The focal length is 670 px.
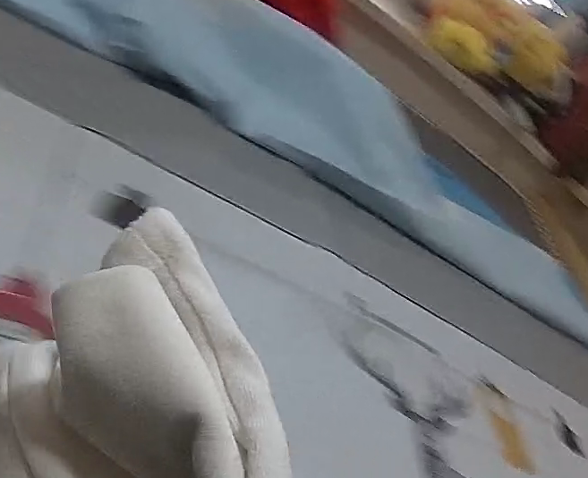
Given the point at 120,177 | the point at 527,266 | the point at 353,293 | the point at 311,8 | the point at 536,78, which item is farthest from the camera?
the point at 536,78

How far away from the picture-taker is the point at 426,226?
909mm

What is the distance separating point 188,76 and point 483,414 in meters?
0.51

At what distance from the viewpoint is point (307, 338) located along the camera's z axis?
56.8 centimetres

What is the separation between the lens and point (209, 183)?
2.165 ft

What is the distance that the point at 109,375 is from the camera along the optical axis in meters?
0.15

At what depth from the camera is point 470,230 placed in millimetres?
1071

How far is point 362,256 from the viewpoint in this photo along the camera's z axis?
767 mm

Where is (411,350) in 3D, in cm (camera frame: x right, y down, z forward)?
(12.3, 11.4, 67.7)

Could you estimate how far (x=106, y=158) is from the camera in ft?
1.88

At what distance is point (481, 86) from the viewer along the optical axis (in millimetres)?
1540

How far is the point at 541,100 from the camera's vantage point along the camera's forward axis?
5.441 ft

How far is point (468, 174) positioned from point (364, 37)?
1.231 feet

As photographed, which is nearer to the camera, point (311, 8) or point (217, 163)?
point (217, 163)

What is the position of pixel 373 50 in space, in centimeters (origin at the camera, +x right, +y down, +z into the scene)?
(18.0, -42.3, 144.0)

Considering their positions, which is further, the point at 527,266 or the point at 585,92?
the point at 585,92

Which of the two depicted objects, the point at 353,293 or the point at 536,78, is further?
the point at 536,78

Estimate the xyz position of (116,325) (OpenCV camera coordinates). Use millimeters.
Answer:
(-43, 20, 155)

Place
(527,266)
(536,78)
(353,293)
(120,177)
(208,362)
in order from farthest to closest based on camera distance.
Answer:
(536,78) → (527,266) → (353,293) → (120,177) → (208,362)

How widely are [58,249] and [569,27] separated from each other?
1.89 metres

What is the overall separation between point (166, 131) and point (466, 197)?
0.71 metres

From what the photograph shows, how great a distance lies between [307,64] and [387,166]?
0.549 feet

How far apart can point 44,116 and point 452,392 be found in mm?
488
